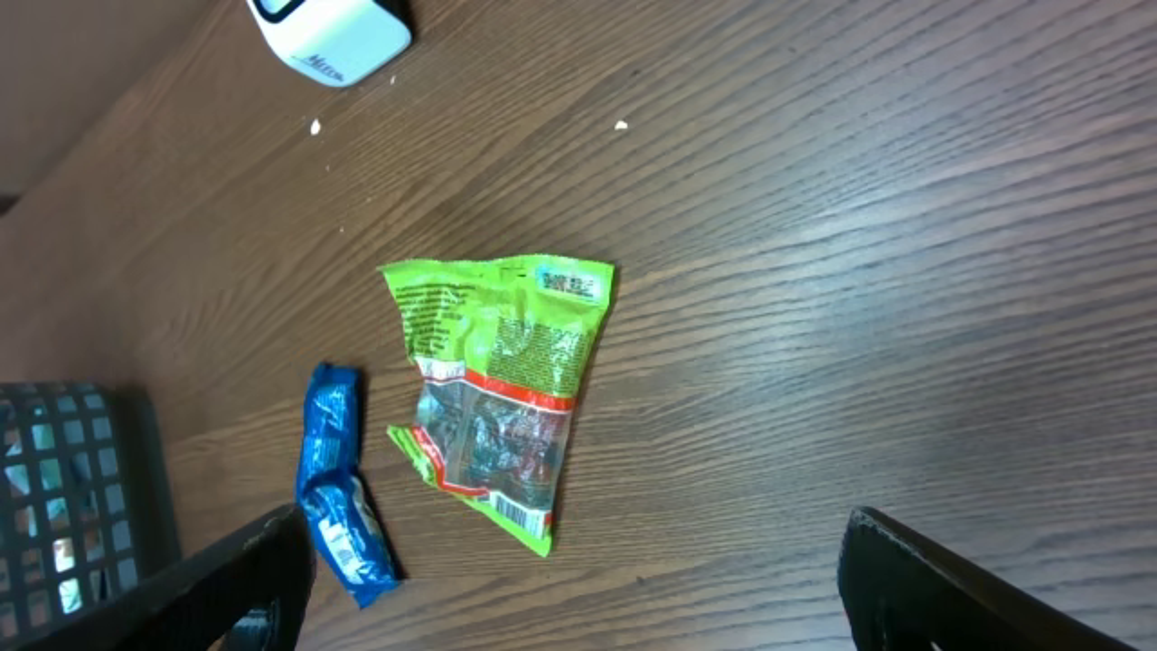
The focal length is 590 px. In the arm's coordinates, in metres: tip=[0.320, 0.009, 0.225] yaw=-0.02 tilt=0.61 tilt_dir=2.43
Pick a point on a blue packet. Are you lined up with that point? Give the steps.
Blue packet: pixel (348, 534)
Going straight down, the gripper lands at: (790, 369)
Error right in the image ≈ -0.308 m
Error up in the image ≈ -0.145 m
Image right, in the arm's axes = (cos(yaw), sin(yaw)) = (cos(-0.02), sin(-0.02)) = (1.000, -0.020)
Image up, in the arm's axes = (-sin(yaw), cos(yaw)) = (0.020, 1.000)
Move = error right × image right + error up × image up = -0.308 × (1.000, -0.020) + (-0.145) × (0.020, 1.000) = (-0.311, -0.139) m
New position = tip + move = (0.320, 0.009) + (-0.311, -0.139) = (0.009, -0.130) m
Length of the move = √((-0.311)² + (-0.139)²) = 0.341 m
Lined up (within 0.02 m)? 0.341 ≥ 0.02, so no
